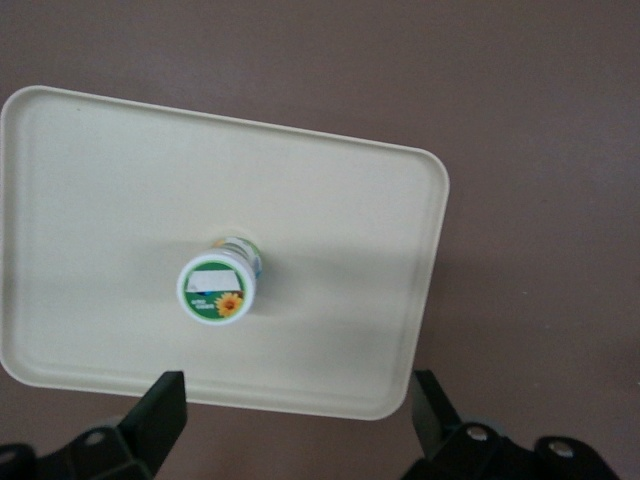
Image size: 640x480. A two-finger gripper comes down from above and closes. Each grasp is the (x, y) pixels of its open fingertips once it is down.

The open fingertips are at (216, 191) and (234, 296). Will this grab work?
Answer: No

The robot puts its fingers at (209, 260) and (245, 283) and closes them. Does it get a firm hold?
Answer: No

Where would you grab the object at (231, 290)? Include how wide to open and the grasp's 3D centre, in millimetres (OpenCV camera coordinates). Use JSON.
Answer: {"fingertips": [[182, 250], [264, 303]], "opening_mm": 76, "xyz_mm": [-79, 29, 303]}

